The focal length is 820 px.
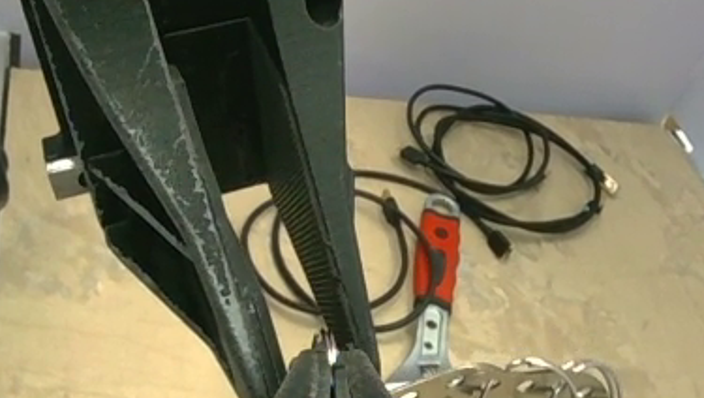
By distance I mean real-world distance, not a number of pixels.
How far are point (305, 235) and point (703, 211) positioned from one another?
0.777 metres

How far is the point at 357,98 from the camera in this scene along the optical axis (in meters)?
0.817

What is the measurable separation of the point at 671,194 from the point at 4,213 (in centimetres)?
64.3

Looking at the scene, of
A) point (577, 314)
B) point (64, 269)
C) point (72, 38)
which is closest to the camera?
point (72, 38)

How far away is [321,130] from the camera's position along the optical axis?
0.166 m

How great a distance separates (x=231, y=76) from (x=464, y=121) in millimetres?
666

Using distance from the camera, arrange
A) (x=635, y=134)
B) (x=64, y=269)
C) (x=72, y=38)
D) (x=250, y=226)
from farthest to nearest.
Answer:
1. (x=635, y=134)
2. (x=250, y=226)
3. (x=64, y=269)
4. (x=72, y=38)

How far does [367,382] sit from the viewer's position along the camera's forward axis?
4.73 inches

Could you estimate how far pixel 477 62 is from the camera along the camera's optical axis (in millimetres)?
850

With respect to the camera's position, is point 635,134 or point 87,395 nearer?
point 87,395

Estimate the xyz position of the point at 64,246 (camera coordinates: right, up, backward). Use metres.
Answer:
(-0.204, -0.034, -0.576)

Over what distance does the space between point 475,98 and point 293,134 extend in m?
0.719

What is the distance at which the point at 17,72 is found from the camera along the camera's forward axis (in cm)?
69.7

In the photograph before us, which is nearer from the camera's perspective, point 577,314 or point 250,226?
point 250,226

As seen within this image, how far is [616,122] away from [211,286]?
841 millimetres

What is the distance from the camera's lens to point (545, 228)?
0.731 metres

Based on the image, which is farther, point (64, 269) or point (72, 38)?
point (64, 269)

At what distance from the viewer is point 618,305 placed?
0.703 meters

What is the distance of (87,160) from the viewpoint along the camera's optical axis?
0.193m

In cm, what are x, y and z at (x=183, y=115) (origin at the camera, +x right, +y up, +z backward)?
(-3.3, 1.6, -16.0)

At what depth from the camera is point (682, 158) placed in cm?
91.2

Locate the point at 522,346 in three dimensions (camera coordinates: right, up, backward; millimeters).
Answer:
(133, -114, -635)

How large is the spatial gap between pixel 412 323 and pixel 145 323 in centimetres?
19.5
